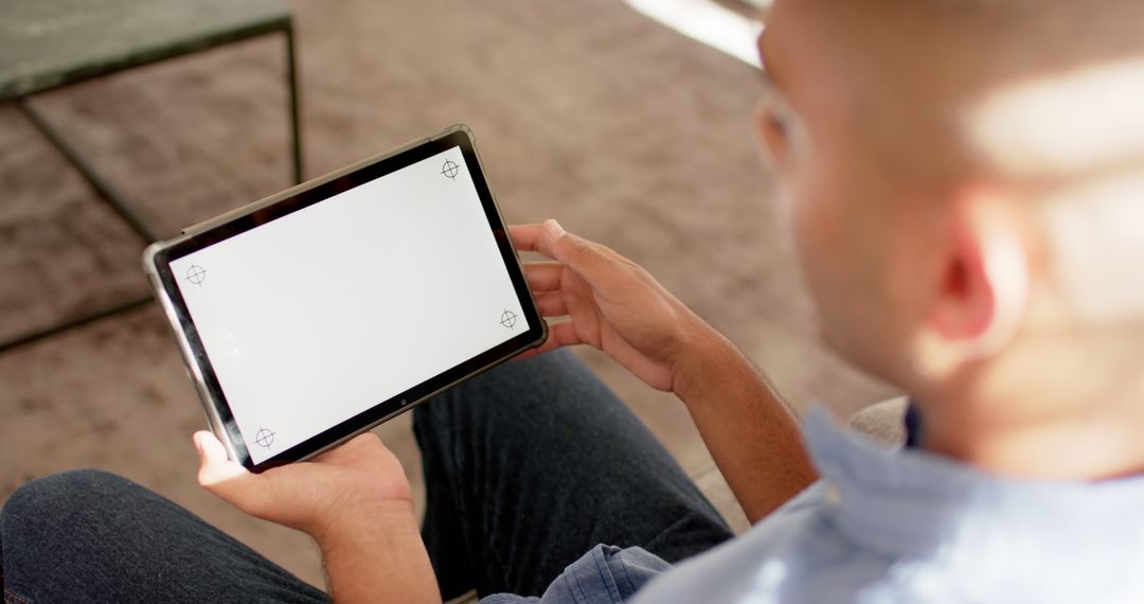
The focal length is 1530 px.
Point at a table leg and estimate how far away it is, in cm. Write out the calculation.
Location: (293, 103)
Opposite edges: (290, 20), (298, 182)
Apparent size = sqrt((298 - 290)^2 + (182 - 20)^2) = 162 px
True size: about 18.4 cm
Depth = focal length * true size / apparent size = 1530 * 18.4 / 162 = 173.8 cm
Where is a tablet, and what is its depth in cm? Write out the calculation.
Location: (345, 301)
Opposite edges: (188, 366), (506, 232)
Apparent size = sqrt((506 - 188)^2 + (366 - 232)^2) = 345 px
True size: about 25.0 cm
Depth = focal length * true size / apparent size = 1530 * 25.0 / 345 = 110.9 cm
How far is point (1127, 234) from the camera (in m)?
0.72
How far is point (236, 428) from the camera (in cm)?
106.1
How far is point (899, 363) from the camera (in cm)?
77.9
